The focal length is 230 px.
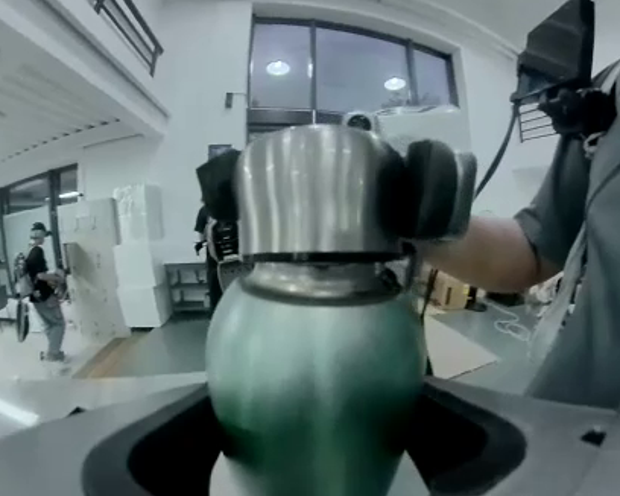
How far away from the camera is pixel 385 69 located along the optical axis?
3.250 meters

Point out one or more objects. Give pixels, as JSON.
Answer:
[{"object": "travel cup", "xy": [315, 391]}]

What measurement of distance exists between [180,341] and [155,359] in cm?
36.3

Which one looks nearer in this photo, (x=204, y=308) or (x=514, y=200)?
(x=204, y=308)

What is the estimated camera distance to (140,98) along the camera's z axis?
190.6 cm

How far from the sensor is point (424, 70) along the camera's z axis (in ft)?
11.093

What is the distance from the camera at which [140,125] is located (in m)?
2.157

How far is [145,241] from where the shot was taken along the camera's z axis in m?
2.333

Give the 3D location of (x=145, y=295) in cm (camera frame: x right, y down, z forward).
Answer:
(-189.9, 51.3, 226.8)

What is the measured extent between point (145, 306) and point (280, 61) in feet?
12.367

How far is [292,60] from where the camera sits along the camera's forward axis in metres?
2.949

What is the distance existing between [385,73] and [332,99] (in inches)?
45.01

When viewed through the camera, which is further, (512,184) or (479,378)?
(512,184)

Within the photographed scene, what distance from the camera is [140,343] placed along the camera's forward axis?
198.1 centimetres

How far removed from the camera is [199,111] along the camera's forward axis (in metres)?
2.622

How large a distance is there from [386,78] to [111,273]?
4847 millimetres

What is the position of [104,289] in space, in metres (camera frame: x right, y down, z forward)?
(-2.540, 0.452, 2.236)
